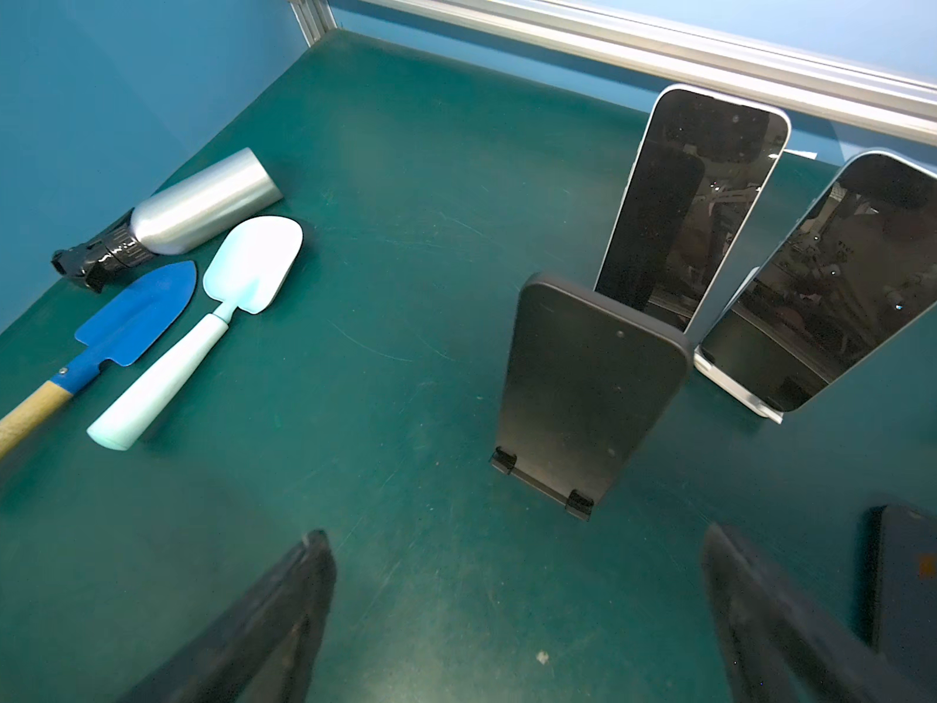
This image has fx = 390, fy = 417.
Question: Suppose a toy car drives from the white-edged phone at pixel (696,207) straight to the photo's right side. Does it have to cross the middle of the photo?
Answer: no

Question: If you rotated this photo by 180 degrees, would the matte black phone at pixel (590,376) be the lower of the two, compared with the white-edged phone at pixel (696,207)?
Answer: no

